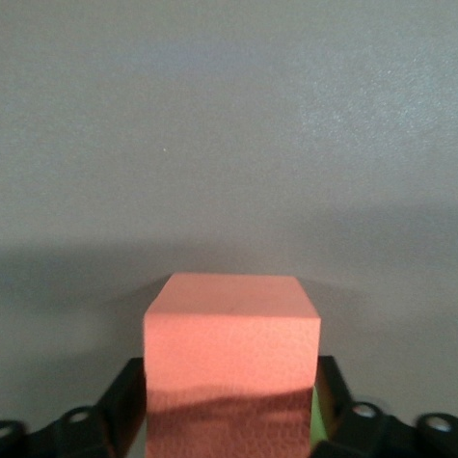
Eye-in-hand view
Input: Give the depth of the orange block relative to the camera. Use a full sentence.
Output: The orange block has a depth from the camera of 12.7cm.
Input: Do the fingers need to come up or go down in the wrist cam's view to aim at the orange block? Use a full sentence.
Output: The gripper, to aim squarely at the orange block, must move in the image up.
